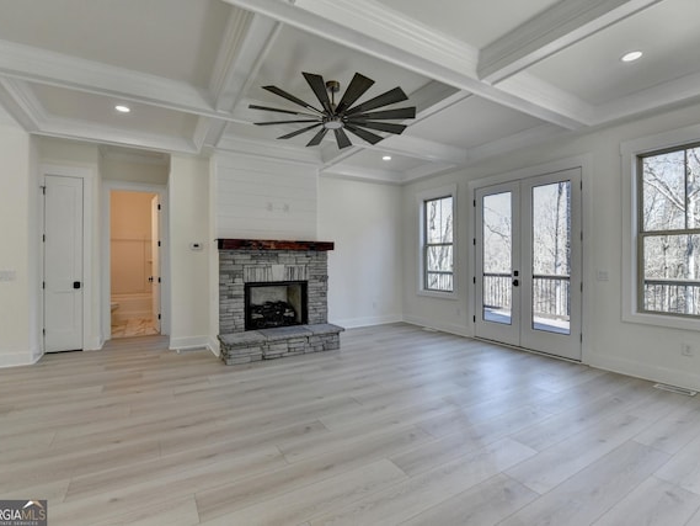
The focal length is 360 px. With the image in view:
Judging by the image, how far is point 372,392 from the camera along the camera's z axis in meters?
3.46

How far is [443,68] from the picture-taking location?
285 centimetres

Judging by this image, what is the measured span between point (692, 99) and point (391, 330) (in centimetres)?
478

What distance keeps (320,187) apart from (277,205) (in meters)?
1.23

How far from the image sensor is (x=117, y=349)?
5241mm

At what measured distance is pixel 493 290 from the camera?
5432 mm

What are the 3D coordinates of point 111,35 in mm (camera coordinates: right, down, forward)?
(-1817, -1739, 2825)

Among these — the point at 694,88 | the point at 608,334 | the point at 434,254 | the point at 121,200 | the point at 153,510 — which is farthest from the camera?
the point at 121,200

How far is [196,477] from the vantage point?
85.0 inches

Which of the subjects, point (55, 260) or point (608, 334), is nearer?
point (608, 334)

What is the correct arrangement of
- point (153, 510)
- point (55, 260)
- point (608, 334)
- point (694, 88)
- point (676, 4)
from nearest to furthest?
point (153, 510), point (676, 4), point (694, 88), point (608, 334), point (55, 260)

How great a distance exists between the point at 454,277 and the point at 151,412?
4693mm

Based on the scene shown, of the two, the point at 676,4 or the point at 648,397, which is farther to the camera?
the point at 648,397

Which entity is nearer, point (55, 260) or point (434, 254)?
point (55, 260)

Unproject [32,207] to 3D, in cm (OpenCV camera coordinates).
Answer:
(-391, -68, 460)

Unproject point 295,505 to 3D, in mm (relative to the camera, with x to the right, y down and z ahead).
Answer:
(-280, 1269, 1897)

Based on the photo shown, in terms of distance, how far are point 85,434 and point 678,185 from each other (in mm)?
5736

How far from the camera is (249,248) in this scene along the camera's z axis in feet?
16.5

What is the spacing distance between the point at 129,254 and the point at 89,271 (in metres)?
3.64

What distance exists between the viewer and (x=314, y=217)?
5.77 m

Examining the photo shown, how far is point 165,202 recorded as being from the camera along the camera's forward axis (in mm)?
6128

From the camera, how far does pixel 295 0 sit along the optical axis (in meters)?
2.19

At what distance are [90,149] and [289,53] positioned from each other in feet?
12.5
